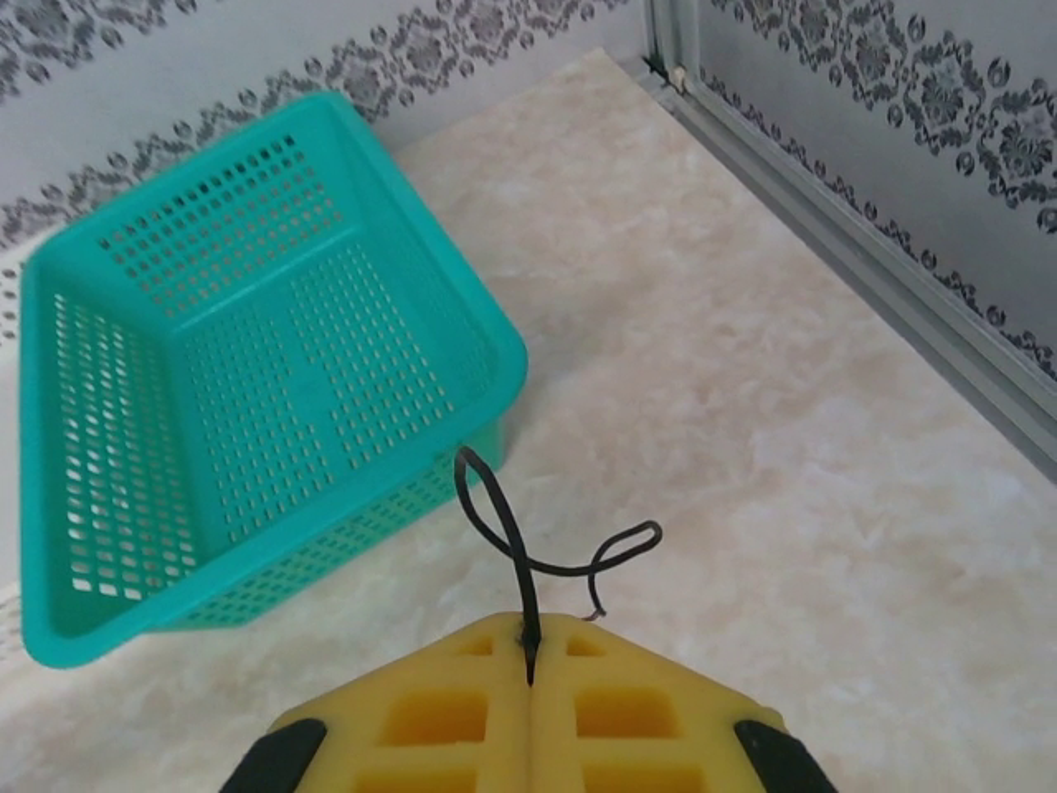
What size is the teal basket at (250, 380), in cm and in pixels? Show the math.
True span ≈ 26.1 cm
Edges: (20, 506), (453, 246)
Apparent span = sqrt((453 - 20)^2 + (506 - 246)^2) = 505 px
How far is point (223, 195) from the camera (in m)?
0.495
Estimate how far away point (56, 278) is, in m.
0.463
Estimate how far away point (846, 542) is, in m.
0.323
